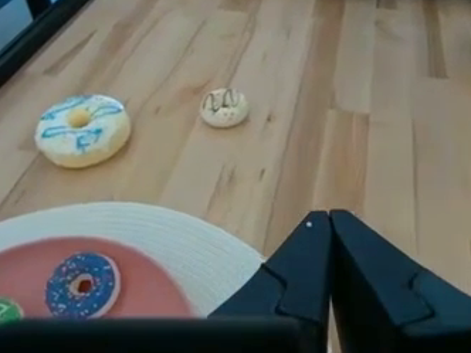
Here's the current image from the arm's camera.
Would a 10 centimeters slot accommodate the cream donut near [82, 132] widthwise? yes
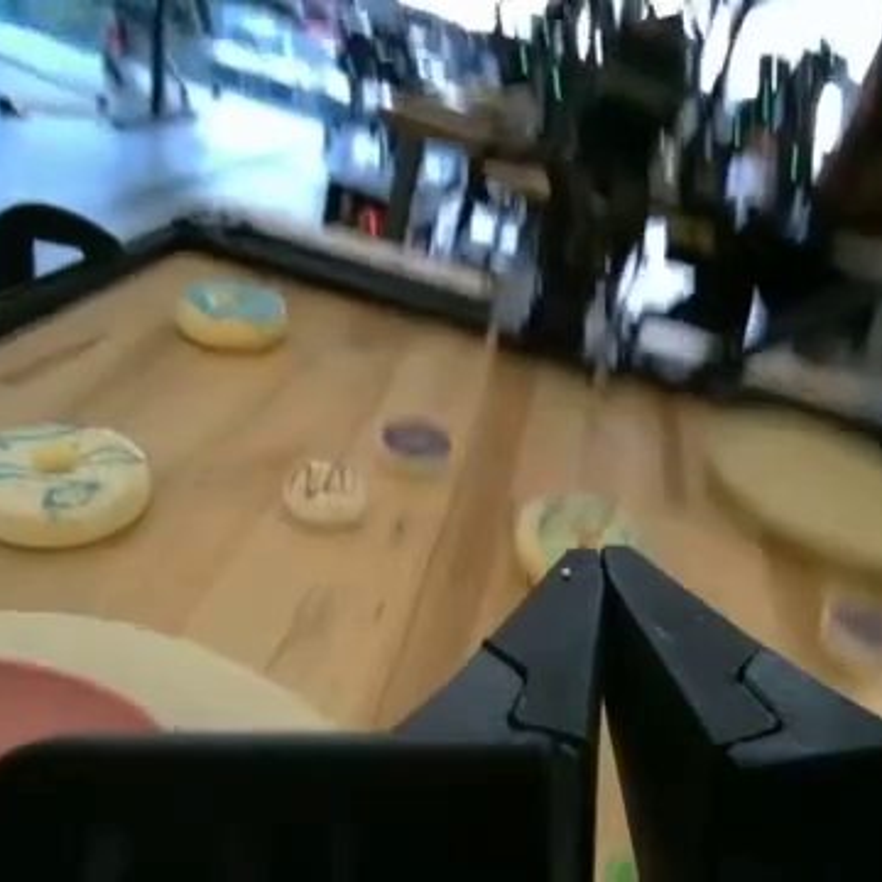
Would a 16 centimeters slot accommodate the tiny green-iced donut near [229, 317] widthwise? yes
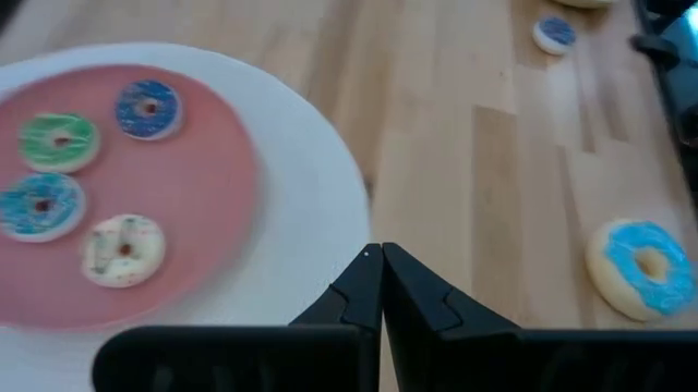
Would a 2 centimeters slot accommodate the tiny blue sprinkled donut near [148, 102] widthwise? no
